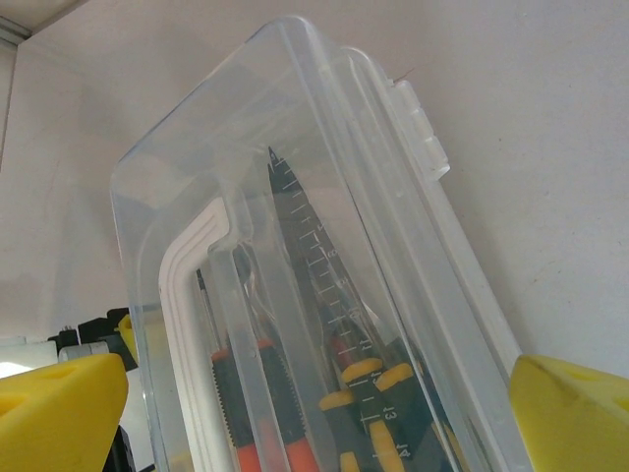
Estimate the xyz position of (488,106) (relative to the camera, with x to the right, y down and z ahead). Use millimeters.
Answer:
(102, -75, 222)

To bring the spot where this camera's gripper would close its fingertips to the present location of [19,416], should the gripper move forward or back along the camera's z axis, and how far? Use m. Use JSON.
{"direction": "back", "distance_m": 0.030}

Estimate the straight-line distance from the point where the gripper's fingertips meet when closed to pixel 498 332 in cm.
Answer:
14.9

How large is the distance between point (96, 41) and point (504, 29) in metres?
0.504

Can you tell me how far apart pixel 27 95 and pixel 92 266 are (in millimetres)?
373

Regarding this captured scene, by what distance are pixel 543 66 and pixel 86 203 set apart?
0.481 meters

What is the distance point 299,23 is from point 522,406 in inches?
5.96

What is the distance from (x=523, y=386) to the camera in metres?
0.089

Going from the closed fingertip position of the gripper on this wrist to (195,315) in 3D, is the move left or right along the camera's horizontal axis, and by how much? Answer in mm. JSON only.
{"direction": "left", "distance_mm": 54}

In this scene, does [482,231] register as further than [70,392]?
Yes

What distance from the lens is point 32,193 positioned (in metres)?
0.558

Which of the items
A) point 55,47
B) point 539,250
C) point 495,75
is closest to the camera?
point 539,250

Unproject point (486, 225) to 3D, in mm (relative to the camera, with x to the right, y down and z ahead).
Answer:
(97, -6, 215)

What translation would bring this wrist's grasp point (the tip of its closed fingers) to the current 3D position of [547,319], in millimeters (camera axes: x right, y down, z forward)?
(118, 8, 100)

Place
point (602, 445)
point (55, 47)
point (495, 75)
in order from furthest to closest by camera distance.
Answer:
point (55, 47) → point (495, 75) → point (602, 445)

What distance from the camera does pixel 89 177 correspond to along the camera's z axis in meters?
0.471

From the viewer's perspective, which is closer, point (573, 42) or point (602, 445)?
point (602, 445)

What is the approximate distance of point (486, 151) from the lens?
22.0cm

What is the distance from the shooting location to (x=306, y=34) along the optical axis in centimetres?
15.3

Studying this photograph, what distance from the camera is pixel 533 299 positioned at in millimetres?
198

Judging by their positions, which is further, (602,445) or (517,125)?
(517,125)

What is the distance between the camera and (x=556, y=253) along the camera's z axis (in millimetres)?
195

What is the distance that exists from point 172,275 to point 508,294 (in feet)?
0.564

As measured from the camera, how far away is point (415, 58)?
252 millimetres

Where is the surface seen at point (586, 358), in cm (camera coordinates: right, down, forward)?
(13.2, 5.9, 18.4)

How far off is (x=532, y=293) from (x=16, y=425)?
0.696 feet

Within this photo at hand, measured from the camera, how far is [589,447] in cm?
6.9
